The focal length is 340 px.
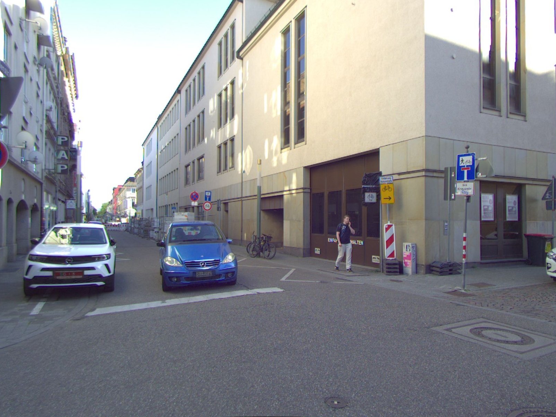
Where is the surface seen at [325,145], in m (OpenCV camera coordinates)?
(1.99, -2.54, 14.52)

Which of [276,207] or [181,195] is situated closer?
[276,207]

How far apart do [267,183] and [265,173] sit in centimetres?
66

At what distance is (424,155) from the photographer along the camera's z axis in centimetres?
1040

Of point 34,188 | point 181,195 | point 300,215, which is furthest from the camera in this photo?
point 181,195

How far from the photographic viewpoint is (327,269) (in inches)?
425

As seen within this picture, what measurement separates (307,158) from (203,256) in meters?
8.92

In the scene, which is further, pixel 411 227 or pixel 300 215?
pixel 300 215

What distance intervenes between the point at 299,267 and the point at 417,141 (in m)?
5.24

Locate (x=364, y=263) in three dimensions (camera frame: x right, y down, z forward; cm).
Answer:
(322, 197, 1284)

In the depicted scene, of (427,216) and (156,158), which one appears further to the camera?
(156,158)

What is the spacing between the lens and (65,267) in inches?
274

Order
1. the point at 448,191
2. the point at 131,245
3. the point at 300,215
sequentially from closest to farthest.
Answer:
the point at 448,191, the point at 300,215, the point at 131,245

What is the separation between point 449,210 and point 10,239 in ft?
51.1

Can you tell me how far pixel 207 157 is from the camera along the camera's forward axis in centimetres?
2910

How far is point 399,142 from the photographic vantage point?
1108 centimetres

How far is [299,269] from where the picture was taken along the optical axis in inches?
418

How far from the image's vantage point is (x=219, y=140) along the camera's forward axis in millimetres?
26452

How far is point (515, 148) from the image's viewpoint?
482 inches

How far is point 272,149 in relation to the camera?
738 inches

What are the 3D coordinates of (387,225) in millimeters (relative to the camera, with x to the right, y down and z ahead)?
(3465, 513, 10924)

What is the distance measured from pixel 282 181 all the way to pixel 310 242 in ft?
11.7

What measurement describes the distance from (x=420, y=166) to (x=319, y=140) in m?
5.42
